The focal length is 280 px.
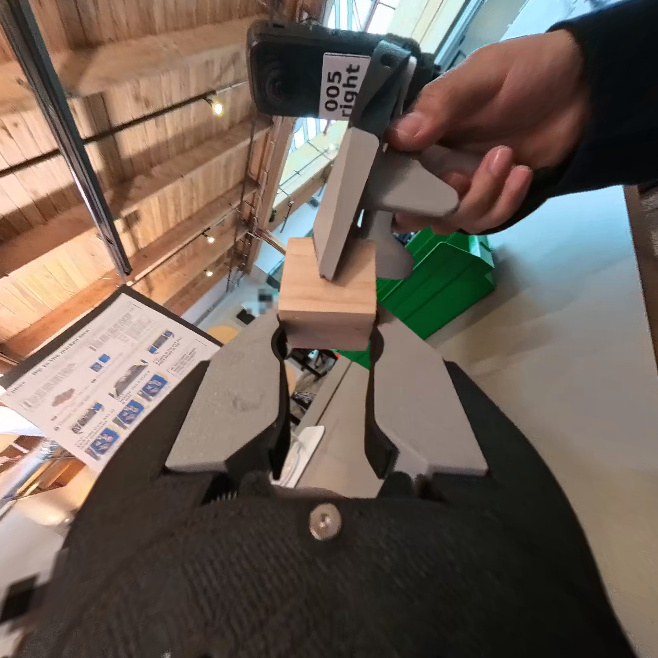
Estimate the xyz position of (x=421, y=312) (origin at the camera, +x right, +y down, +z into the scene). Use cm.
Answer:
(14.2, -2.6, 42.6)

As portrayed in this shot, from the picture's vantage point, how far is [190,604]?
4.1 cm

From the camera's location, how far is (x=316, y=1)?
3250 mm

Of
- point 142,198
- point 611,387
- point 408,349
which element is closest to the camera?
point 408,349

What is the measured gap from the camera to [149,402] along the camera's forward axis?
0.521 m

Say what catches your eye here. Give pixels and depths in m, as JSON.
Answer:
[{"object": "green bin", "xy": [445, 284], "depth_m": 0.386}, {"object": "framed instruction sheet", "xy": [107, 384], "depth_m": 0.530}, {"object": "cube", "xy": [327, 306], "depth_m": 0.108}]

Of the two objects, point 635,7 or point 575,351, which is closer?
point 635,7

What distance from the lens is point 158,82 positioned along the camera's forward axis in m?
2.742

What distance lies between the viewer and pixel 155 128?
304.9 cm

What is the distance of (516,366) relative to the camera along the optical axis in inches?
10.12

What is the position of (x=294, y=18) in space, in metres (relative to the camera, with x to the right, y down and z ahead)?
(-0.436, -3.890, 3.461)

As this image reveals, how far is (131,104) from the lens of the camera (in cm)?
265.1

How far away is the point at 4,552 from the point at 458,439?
7.572 meters

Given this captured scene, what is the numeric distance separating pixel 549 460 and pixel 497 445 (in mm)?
165

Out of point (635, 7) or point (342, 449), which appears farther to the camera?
point (342, 449)

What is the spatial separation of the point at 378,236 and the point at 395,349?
10.4cm

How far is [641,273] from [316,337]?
26.4 cm

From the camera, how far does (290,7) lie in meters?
3.378
